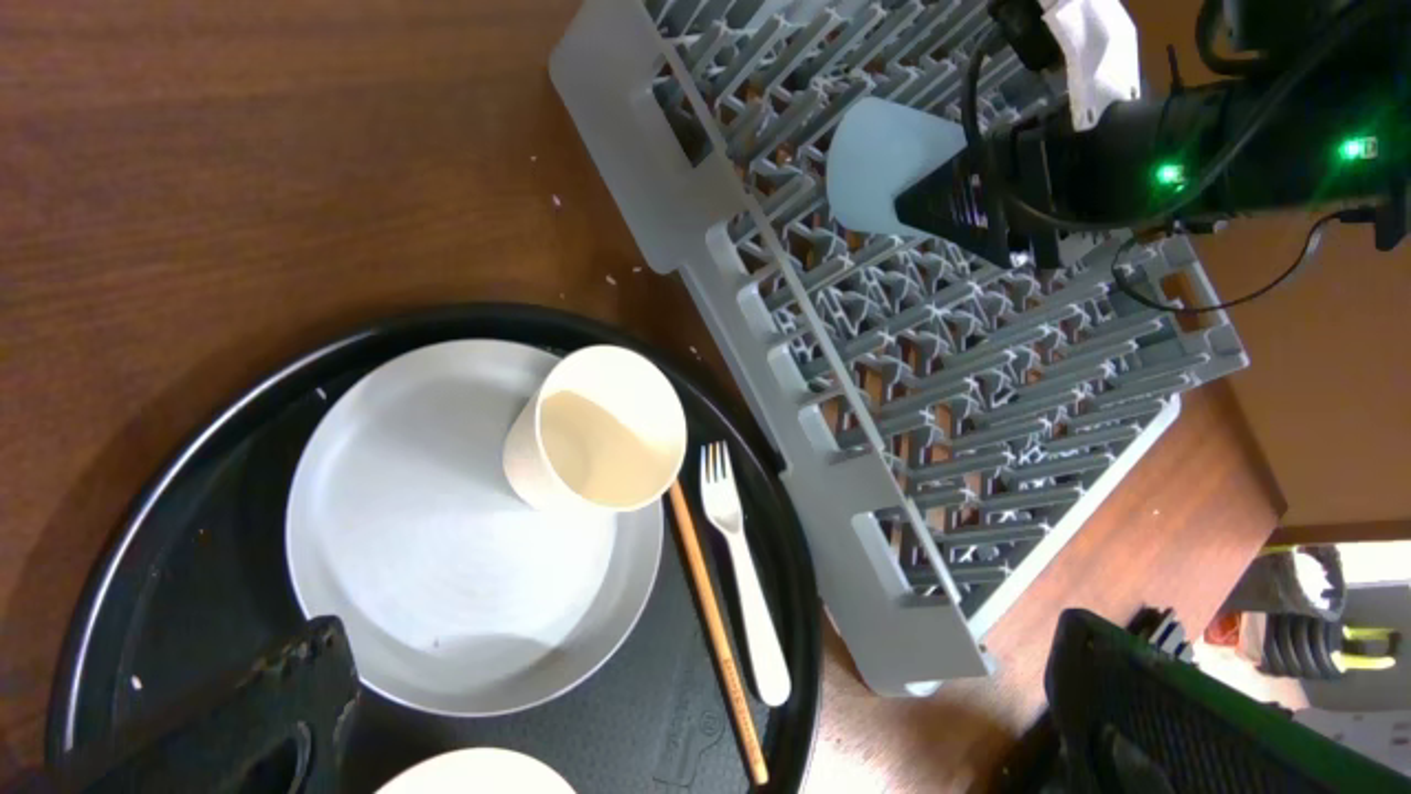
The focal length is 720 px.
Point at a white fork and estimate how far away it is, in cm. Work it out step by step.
Pixel: (717, 477)
Endpoints: (706, 447), (777, 704)
Size in pixels = sqrt((777 - 706)**2 + (704 - 447)**2) = 267 px
Physical size ~ 15.9 cm
Distance = focal length * physical size / size in pixels = 720 * 15.9 / 267 = 42.9 cm
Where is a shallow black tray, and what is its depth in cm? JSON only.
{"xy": [188, 605], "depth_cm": 30.3}
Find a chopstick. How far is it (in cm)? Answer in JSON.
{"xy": [728, 664], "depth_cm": 41.8}
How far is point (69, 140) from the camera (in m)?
0.329
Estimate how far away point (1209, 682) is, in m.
0.071
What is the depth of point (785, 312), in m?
0.415
